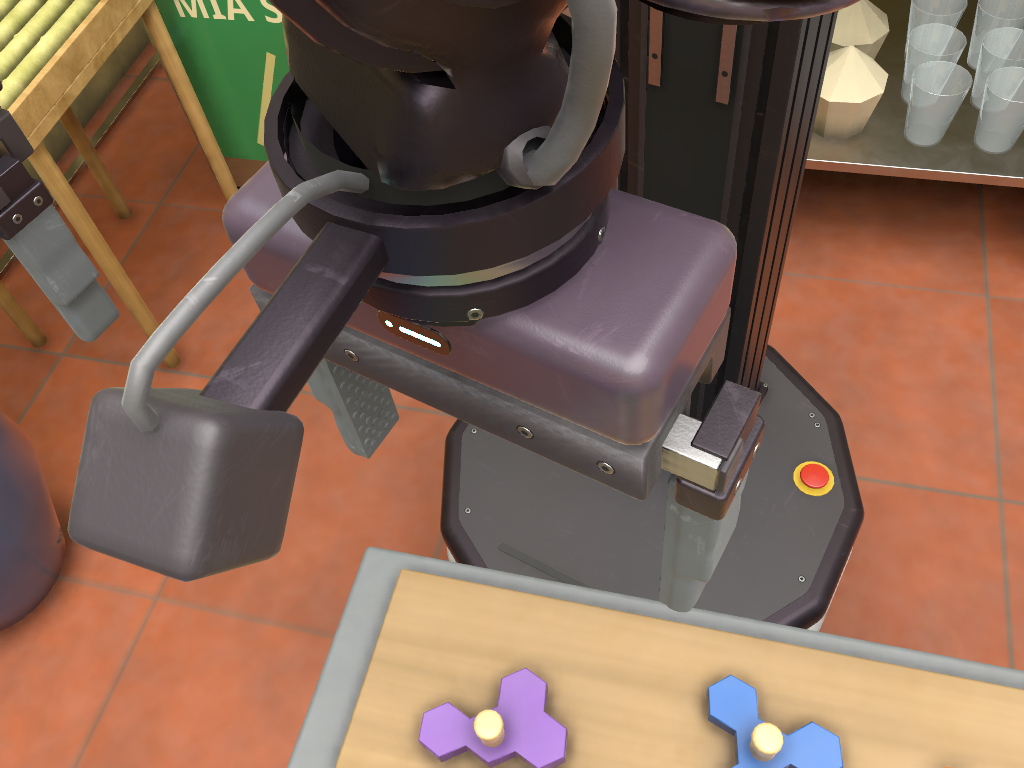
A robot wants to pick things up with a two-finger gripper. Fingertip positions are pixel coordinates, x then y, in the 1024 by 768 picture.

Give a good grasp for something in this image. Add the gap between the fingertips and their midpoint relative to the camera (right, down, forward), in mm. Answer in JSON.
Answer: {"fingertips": [[790, 469], [838, 486]], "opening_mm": 57, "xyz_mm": [364, 113, 1099]}

